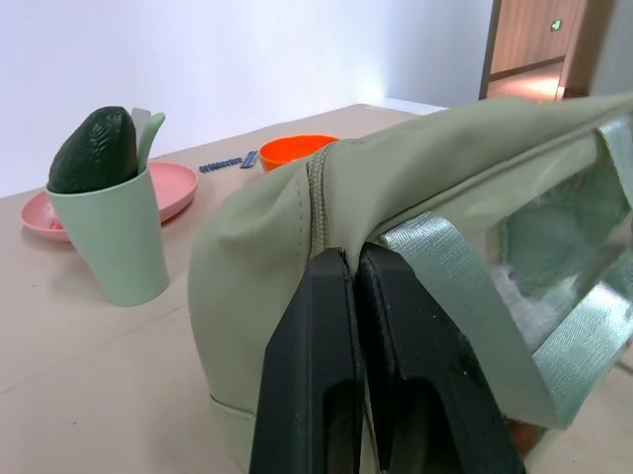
**Question:** Checking: how far is the point at (414, 203) from my camera right now?
**Answer:** Looking through the camera, the point at (414, 203) is about 11.0 cm away.

**Question:** Depth reading at the dark avocado at (93, 150)?
**Answer:** The camera depth at the dark avocado at (93, 150) is 26.4 cm.

**Question:** Of the point at (141, 445) and the point at (21, 226), which is a longer way from the camera?
**Answer:** Of the pair the point at (141, 445) and the point at (21, 226), the one farther out is the point at (21, 226).

**Question:** For this photo, is the point at (362, 255) or the point at (486, 301) closer to the camera?
**Answer:** Weighing the point at (362, 255) against the point at (486, 301) for camera distance, the nearer is the point at (362, 255).

**Question:** What's the distance from my viewpoint to the point at (293, 173)?
**Answer:** The point at (293, 173) is at a depth of 12.3 cm.

